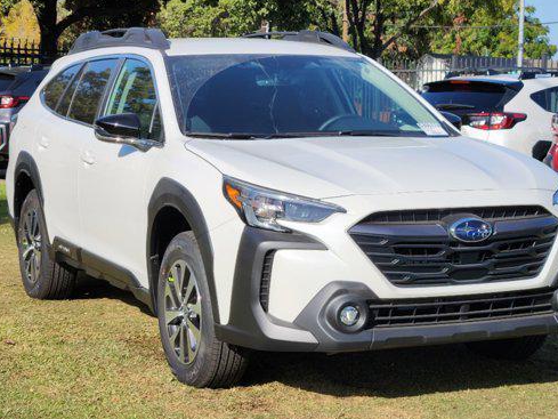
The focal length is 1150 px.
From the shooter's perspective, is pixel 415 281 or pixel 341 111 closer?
pixel 415 281

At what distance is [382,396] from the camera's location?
5546 millimetres

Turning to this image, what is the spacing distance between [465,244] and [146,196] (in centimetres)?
180

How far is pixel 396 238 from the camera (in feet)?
16.5

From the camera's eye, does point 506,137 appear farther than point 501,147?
Yes

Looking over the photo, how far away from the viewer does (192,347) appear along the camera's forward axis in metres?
5.64

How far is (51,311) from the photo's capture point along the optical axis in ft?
25.2

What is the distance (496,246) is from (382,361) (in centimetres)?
131

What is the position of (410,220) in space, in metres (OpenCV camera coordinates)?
(0.58, 0.05, 5.09)

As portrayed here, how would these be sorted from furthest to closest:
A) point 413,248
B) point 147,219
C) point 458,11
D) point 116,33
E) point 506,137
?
1. point 458,11
2. point 506,137
3. point 116,33
4. point 147,219
5. point 413,248

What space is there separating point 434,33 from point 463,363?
60302 mm

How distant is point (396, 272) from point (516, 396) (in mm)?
1014

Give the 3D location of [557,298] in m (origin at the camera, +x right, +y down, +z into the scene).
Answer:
(1.31, 0.42, 5.41)

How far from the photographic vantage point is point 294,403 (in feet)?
17.8

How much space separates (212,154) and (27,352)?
1714mm

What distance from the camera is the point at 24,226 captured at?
27.1ft

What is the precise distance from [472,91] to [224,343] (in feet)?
32.9

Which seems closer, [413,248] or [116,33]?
[413,248]

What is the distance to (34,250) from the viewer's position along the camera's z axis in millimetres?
8173

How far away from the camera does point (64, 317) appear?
24.4 feet

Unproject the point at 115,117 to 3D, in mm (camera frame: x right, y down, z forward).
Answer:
(-872, -494, 6171)

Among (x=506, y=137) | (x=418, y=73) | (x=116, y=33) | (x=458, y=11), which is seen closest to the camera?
(x=116, y=33)

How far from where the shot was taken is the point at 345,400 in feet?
18.0
